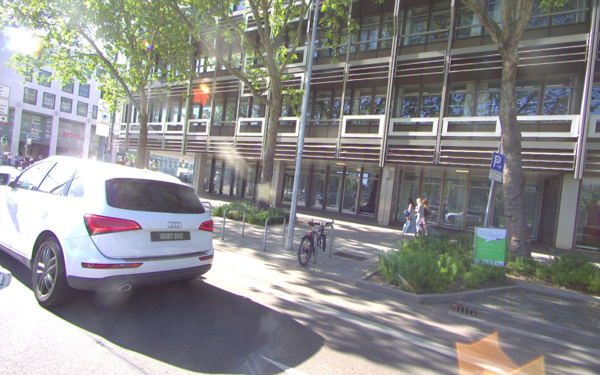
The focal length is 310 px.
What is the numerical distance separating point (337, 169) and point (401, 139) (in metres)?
7.08

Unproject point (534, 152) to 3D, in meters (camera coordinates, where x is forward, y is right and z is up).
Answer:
(13.16, 9.94, 1.79)

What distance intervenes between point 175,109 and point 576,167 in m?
25.6

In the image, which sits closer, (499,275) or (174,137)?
(499,275)

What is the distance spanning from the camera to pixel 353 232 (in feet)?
42.5

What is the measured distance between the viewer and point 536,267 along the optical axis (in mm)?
8037

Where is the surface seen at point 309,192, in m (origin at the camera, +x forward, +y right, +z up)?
(22.18, 0.59, 0.20)

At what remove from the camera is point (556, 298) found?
670 centimetres

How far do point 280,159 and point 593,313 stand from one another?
48.9 feet

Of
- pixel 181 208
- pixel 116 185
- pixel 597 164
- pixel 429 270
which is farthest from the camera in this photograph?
pixel 597 164

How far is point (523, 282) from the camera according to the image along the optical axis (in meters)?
7.39

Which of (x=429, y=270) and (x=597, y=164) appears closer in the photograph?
(x=429, y=270)

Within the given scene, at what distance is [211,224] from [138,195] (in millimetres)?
1012

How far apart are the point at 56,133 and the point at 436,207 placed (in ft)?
211

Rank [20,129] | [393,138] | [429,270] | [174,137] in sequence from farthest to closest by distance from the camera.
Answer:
1. [20,129]
2. [174,137]
3. [393,138]
4. [429,270]

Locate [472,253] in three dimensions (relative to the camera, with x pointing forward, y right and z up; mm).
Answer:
(8541, 4735, -1533)

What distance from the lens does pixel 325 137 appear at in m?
18.3

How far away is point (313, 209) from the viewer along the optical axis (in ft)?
70.9

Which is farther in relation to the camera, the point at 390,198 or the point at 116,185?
the point at 390,198

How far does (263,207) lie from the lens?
556 inches

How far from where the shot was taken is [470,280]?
648 centimetres

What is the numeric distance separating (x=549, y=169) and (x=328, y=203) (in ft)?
54.6

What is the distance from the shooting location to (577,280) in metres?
7.34
